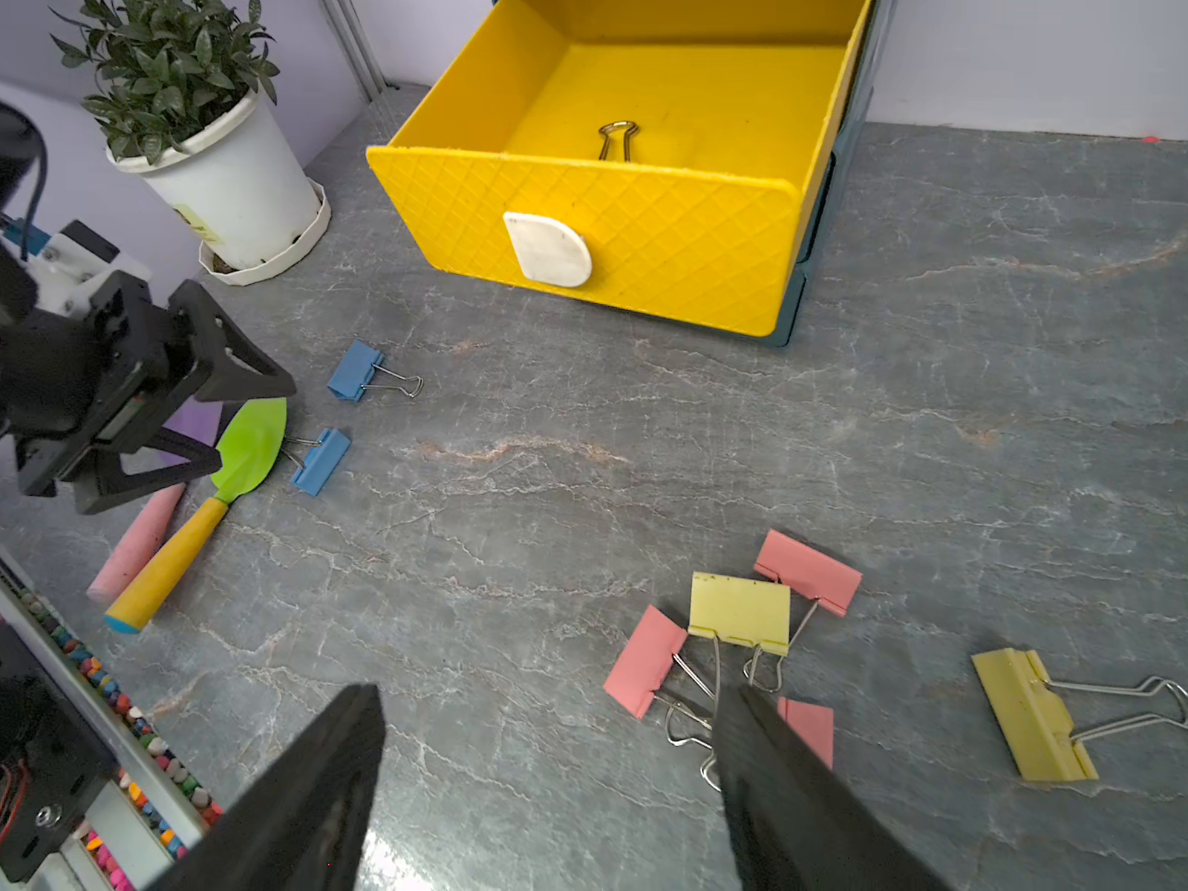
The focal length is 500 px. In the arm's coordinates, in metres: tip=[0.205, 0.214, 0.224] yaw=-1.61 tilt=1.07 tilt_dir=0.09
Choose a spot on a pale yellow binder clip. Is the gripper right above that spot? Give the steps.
Pale yellow binder clip: at (1031, 713)
Spot straight below the gripper: (631, 767)
Gap right in the picture ≈ 0.185 m
Gap up in the picture ≈ 0.019 m
Picture right, in the arm's axes = (cos(yaw), sin(yaw)) = (cos(-1.61), sin(-1.61)) = (-0.039, -0.999)
Picture up, in the arm's axes = (-sin(yaw), cos(yaw)) = (0.999, -0.039)
Move = gap right × picture right + gap up × picture up = 0.185 × (-0.039, -0.999) + 0.019 × (0.999, -0.039) = (0.012, -0.186) m
Goal = tip + move = (0.205, 0.214) + (0.012, -0.186) = (0.217, 0.028) m
Distance to move = √(0.012² + (-0.186)²) = 0.186 m
Lined up (within 0.02 m)? 0.186 ≥ 0.02, so no
